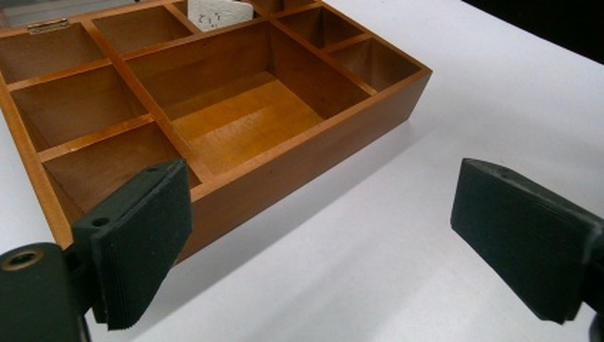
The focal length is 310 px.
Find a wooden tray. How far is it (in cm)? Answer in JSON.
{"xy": [258, 97], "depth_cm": 27.0}
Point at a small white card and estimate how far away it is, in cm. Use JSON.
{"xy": [214, 17], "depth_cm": 27.0}
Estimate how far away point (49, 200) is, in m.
0.14
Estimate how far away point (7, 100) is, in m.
0.17
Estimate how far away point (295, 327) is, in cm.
16.3
